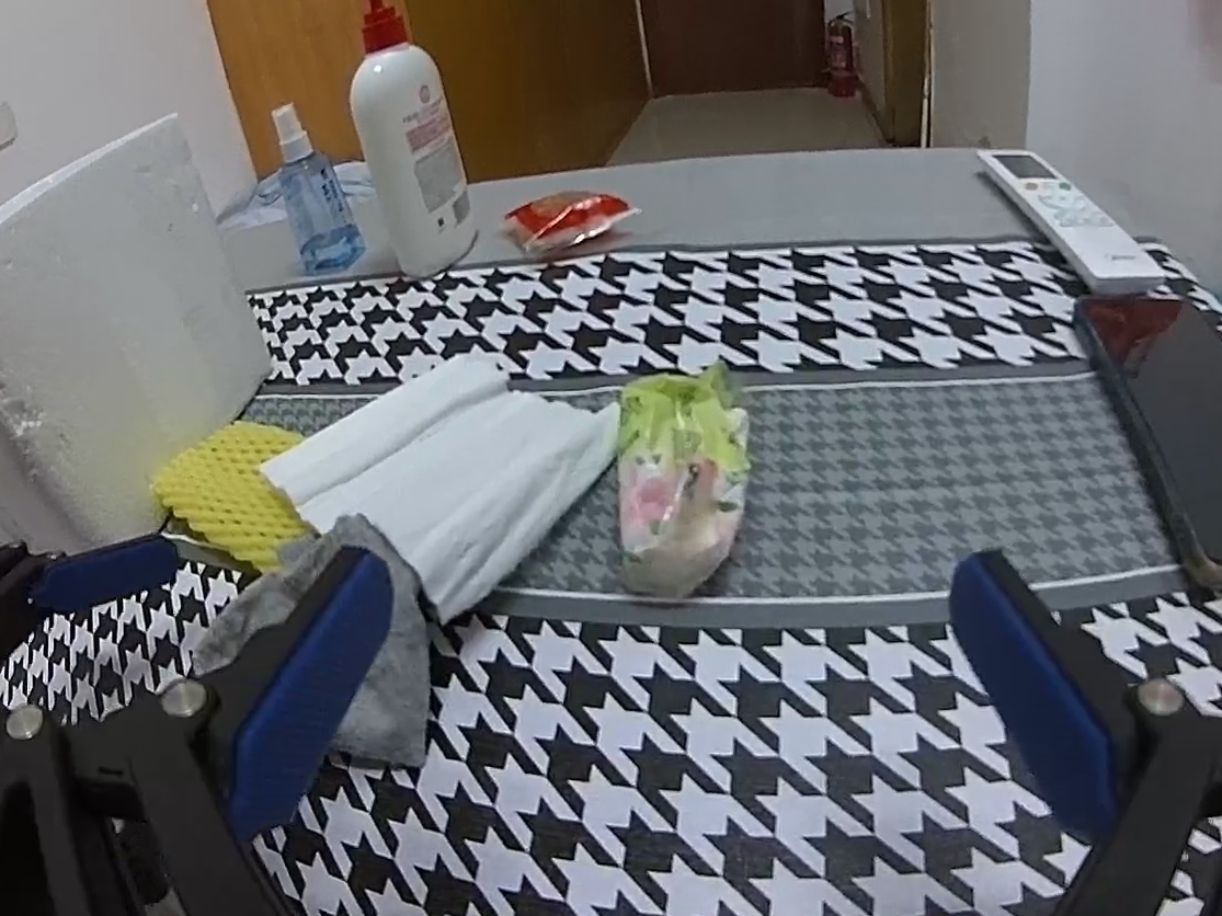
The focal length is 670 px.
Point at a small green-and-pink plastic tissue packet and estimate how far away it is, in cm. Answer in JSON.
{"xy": [681, 492], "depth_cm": 19.6}
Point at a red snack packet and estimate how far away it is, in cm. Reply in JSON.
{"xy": [566, 218], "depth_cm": 39.4}
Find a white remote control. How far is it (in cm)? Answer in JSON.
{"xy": [1070, 218], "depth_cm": 32.7}
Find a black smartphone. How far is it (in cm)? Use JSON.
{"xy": [1207, 437], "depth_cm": 19.5}
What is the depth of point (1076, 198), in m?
0.350
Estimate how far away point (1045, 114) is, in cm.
110.2
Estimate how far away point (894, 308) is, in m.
0.313
